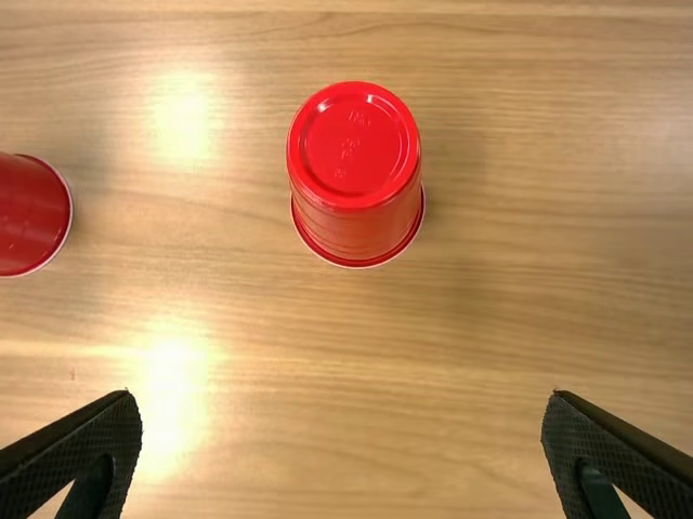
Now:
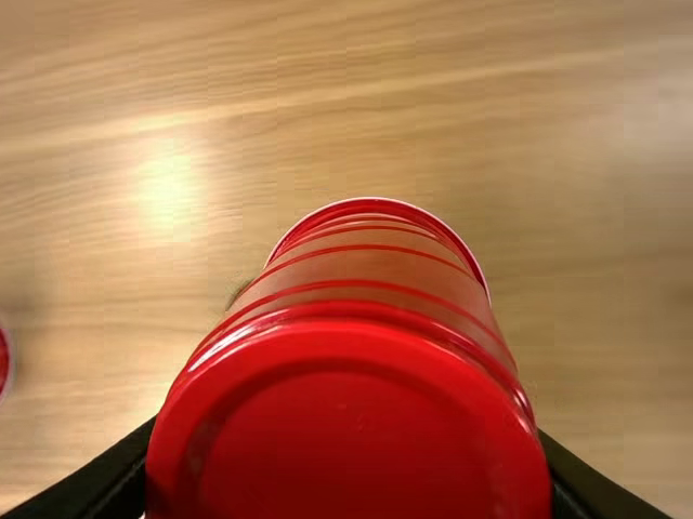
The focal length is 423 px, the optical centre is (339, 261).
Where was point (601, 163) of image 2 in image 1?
[684, 117]
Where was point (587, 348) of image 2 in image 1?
[634, 291]
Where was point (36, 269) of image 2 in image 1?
[101, 131]
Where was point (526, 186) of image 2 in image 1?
[605, 128]
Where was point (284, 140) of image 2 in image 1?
[372, 42]
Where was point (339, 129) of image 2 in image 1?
[429, 40]
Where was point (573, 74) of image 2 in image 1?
[677, 21]
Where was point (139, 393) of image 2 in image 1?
[192, 266]
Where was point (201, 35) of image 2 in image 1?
out of view
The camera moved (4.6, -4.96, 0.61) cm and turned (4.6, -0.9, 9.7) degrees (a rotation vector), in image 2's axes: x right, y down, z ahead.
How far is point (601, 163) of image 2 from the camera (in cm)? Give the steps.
Match in image 1: (684, 117)
Lens distortion: small
Corrected for the turn = (684, 117) rotated by (-4.6, 0.9, -9.7) degrees = (659, 97)
Disparity in y = 97 - 163 = -66 px
Pixels from centre = 97 - 261 = -164 px
Depth = (focal length * move down - pixels from centre * move ahead) / disparity = (423 * (-4.96) - (-164) * 0.61) / (-66) = (-2098.08 - (-100.04)) / (-66) = -1998.04 / (-66) = 30.3 cm
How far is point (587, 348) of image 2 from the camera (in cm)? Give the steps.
Match in image 1: (634, 291)
Lens distortion: small
Corrected for the turn = (634, 291) rotated by (-4.6, 0.9, -9.7) degrees = (649, 274)
Disparity in y = 274 - 348 = -74 px
Pixels from centre = 274 - 261 = 13 px
Depth = (focal length * move down - pixels from centre * move ahead) / disparity = (423 * (-4.96) - 13 * 0.61) / (-74) = (-2098.08 - 7.93) / (-74) = -2106.01 / (-74) = 28.5 cm
